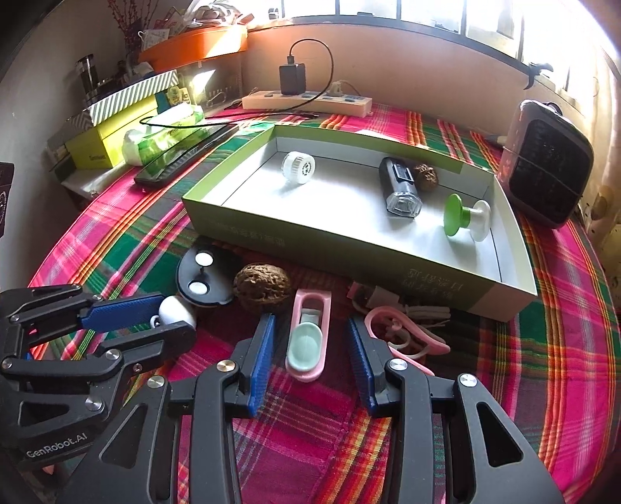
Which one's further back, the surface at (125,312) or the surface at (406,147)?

surface at (406,147)

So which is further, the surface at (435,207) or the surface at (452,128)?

surface at (452,128)

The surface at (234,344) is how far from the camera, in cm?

12.2

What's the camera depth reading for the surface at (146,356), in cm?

8.2

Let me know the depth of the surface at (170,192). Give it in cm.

22.0

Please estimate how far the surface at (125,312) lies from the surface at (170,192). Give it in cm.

15.9

